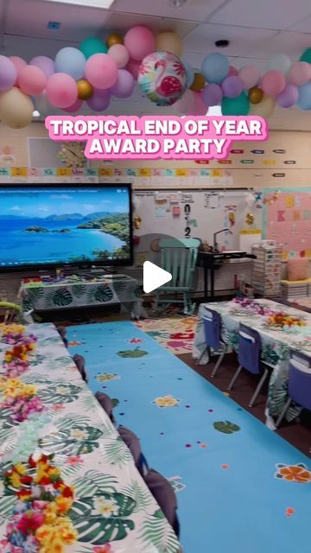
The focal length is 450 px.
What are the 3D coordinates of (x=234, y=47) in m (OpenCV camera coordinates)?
(0.72, -2.08, 4.12)

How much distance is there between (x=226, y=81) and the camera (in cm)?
404

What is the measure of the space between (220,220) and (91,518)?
20.5 feet

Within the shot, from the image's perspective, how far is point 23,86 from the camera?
3.68 meters

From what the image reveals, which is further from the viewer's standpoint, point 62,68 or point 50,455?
point 62,68

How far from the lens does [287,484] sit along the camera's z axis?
2.49m

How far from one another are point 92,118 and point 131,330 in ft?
8.40

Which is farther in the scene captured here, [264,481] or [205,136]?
[205,136]

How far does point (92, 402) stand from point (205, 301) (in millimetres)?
4971

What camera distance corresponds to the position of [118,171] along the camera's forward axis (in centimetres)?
677

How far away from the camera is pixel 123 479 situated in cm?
159

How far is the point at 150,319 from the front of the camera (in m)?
6.31

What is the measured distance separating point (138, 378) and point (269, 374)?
1.17 m

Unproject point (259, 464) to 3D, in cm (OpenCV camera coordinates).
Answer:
(62, 112, 269)

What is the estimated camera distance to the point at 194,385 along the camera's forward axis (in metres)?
3.91

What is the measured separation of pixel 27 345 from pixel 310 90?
3.38 metres

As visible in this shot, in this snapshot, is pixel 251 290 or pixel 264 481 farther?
pixel 251 290

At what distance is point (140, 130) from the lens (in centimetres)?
523

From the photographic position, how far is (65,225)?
20.7 ft

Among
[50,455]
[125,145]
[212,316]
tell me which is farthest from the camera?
[125,145]

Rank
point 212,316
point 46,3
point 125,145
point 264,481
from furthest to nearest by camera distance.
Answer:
point 125,145
point 212,316
point 46,3
point 264,481

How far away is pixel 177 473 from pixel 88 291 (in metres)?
3.62

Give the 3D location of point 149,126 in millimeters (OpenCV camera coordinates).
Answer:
(-65, -1723, 5203)
